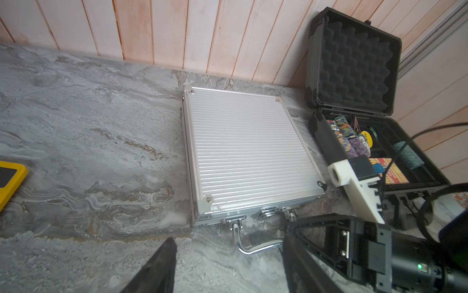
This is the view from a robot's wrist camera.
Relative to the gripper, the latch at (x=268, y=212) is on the right.
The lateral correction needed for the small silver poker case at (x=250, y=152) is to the right.
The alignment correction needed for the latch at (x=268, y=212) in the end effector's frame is 2.1 inches right and 3.3 inches down.
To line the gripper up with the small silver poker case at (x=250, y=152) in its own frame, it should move 1.2 inches right and 1.0 inches down.
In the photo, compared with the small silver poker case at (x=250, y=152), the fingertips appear lower.
